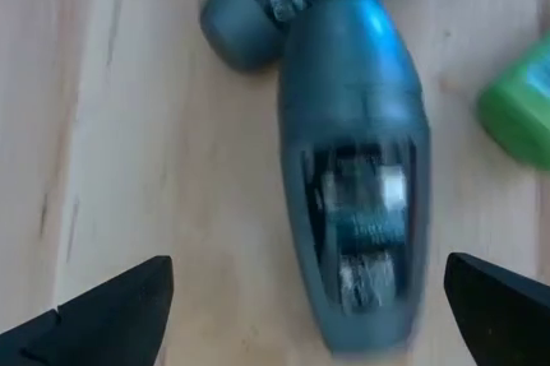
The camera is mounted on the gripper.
The horizontal offset in the image from the tool tip to the dark grey tube at x=352, y=198 is 0.01 m right.
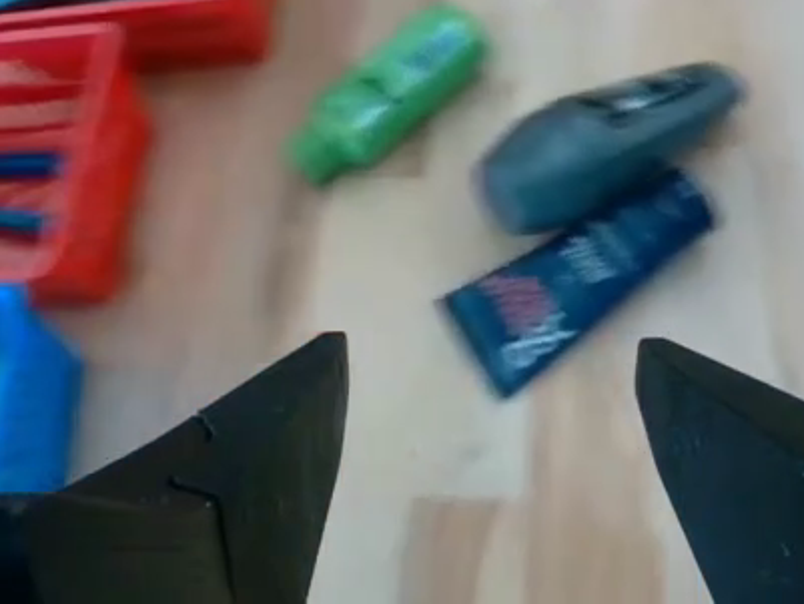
The horizontal offset in the image from the tool tip to the dark blue tube at x=580, y=275 is 0.04 m right.
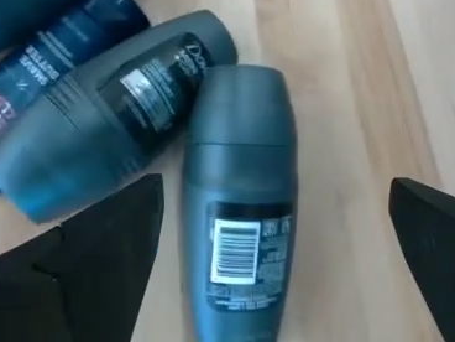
The horizontal offset in the image from the tool tip to the flat dark blue tube at x=30, y=76 is 0.10 m left.
